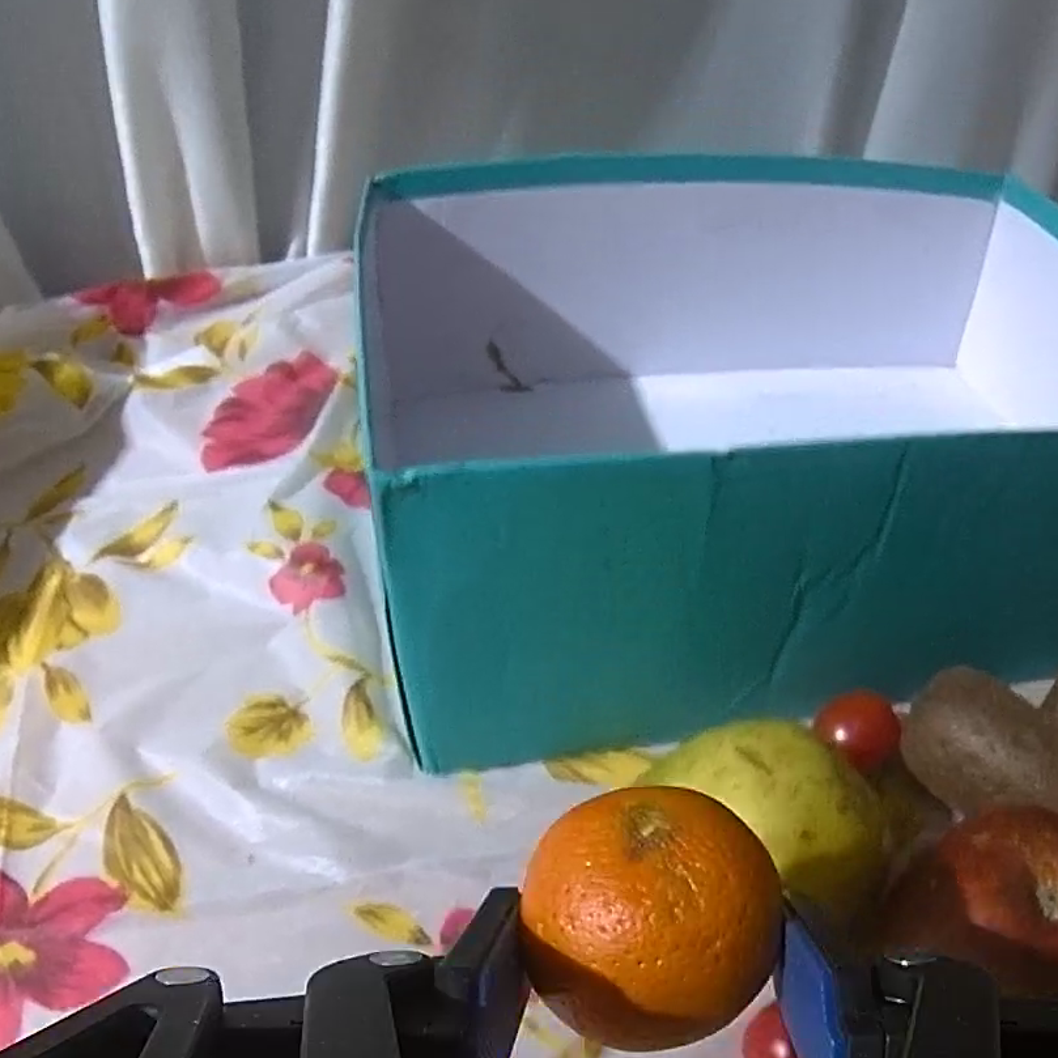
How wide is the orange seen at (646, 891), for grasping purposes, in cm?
3.6
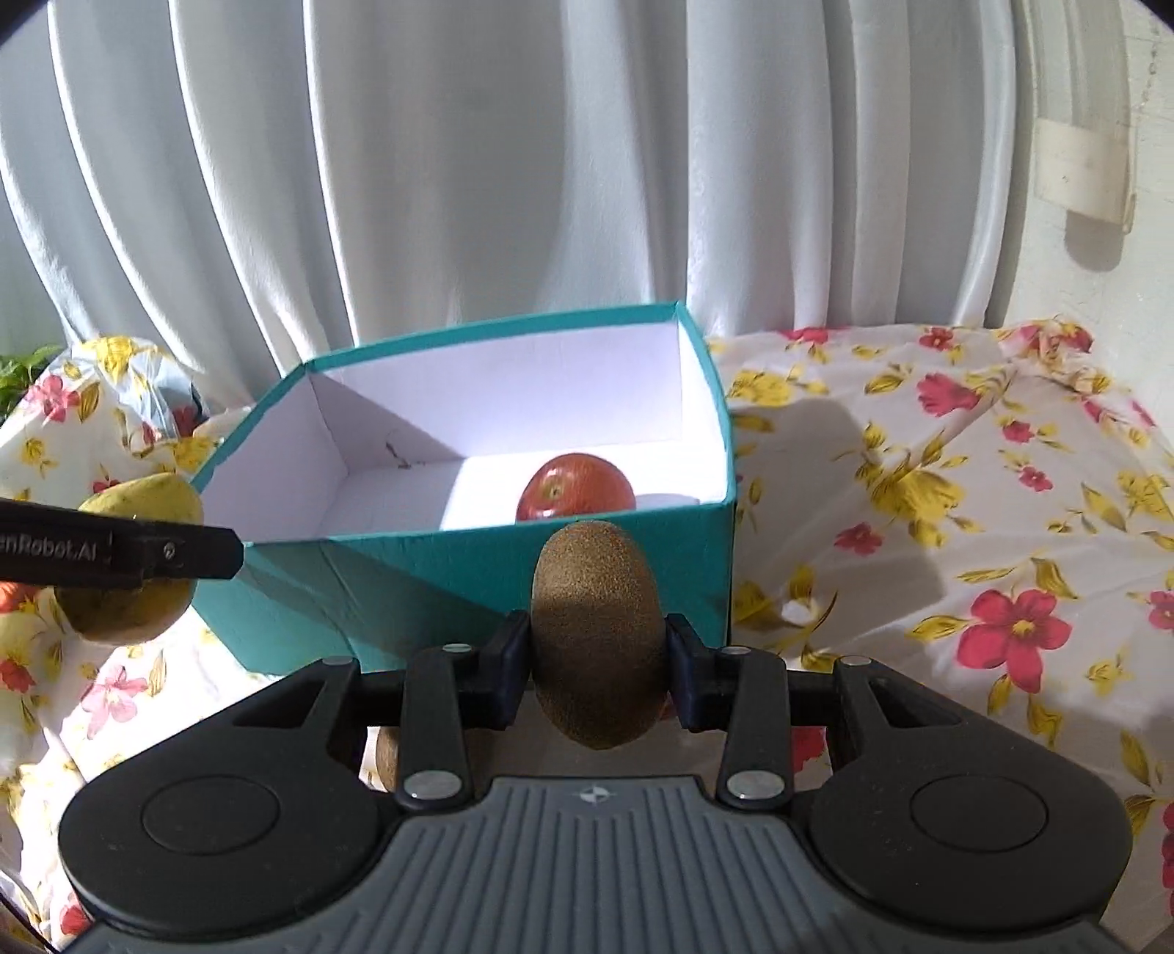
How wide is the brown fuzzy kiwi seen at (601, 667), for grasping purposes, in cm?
2.9
